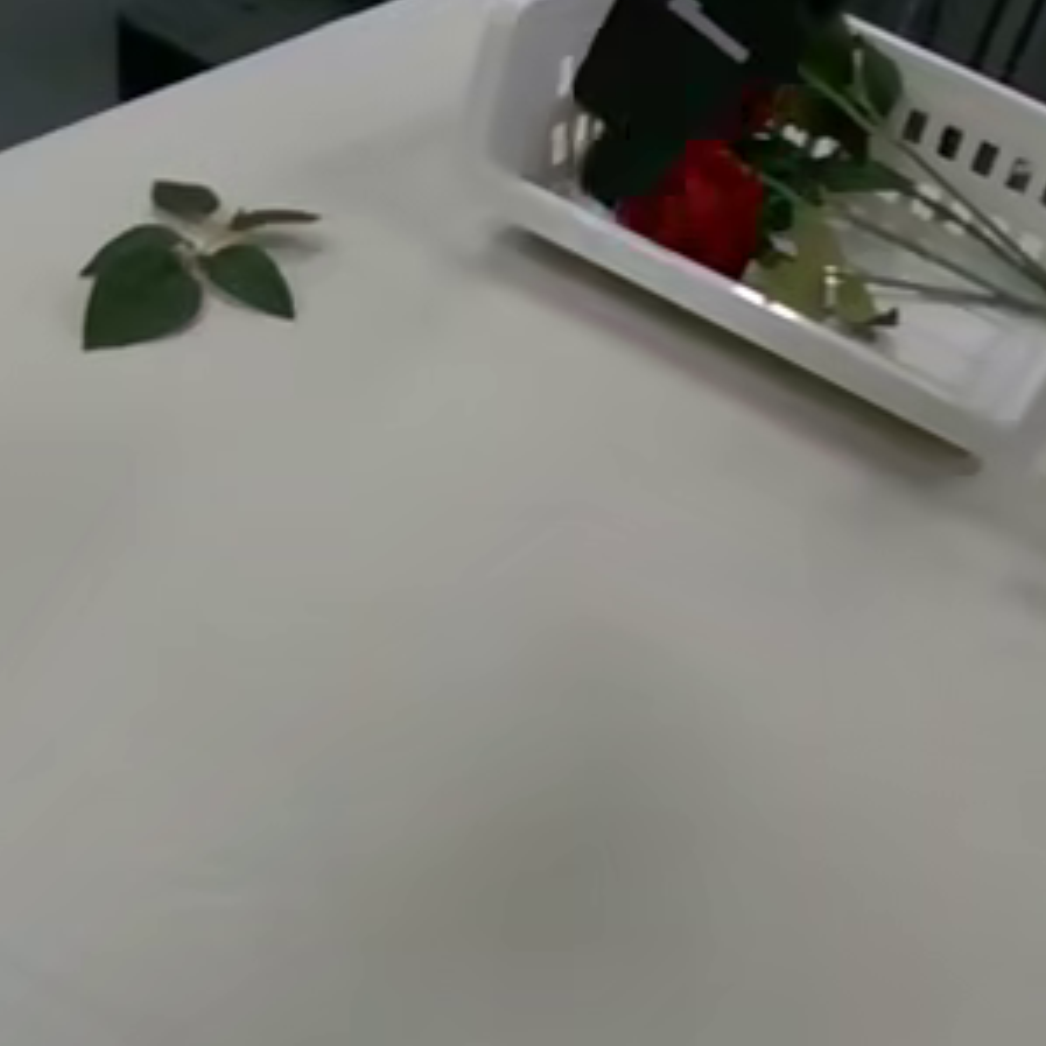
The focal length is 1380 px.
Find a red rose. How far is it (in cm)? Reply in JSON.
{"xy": [708, 204], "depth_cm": 73.0}
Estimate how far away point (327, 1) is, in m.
2.377
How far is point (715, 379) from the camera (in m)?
0.731
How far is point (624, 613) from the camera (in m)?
0.575
